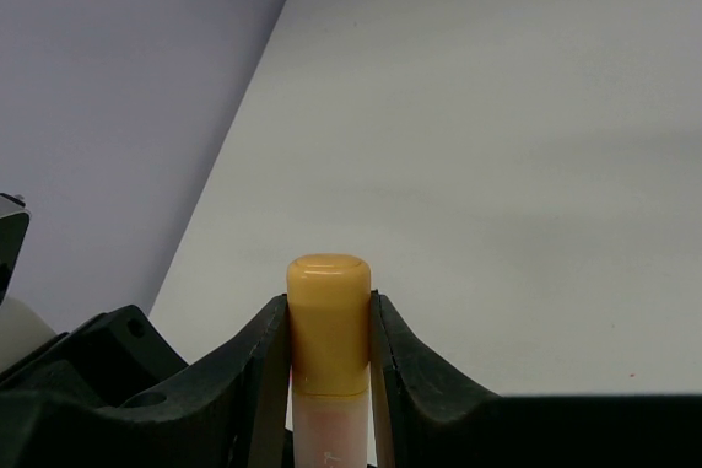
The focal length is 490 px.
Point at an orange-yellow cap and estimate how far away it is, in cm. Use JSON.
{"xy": [328, 285], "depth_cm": 13.4}
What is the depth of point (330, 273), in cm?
13.4
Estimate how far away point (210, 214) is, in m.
0.593
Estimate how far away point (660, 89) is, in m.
0.288
